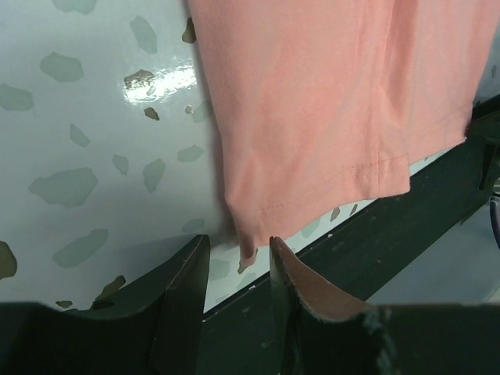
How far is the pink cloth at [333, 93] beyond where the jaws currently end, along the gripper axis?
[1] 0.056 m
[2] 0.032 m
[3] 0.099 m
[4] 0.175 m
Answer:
[1] 0.056 m
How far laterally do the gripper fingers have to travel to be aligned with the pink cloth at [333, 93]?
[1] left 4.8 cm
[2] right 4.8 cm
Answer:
[2] right 4.8 cm
